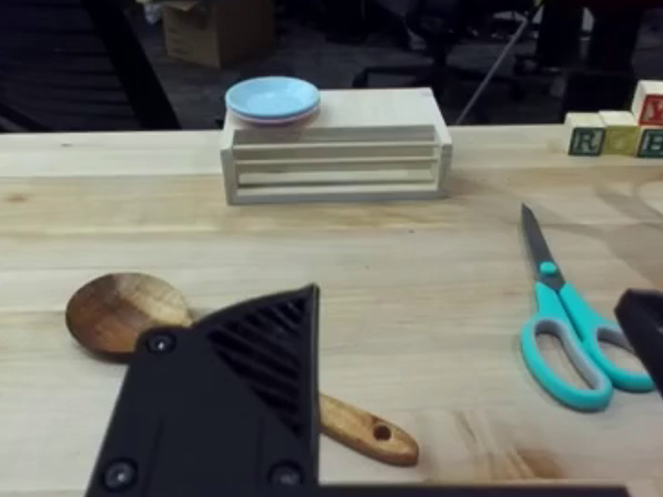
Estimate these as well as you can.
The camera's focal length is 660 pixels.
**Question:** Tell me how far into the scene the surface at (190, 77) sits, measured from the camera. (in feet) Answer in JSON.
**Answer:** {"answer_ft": 10.2}

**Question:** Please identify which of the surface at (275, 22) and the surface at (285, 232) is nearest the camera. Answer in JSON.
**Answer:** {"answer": "surface at (285, 232)"}

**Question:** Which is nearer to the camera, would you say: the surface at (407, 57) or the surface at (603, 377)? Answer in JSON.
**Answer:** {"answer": "surface at (603, 377)"}

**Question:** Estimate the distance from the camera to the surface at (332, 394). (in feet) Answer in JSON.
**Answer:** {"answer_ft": 1.3}

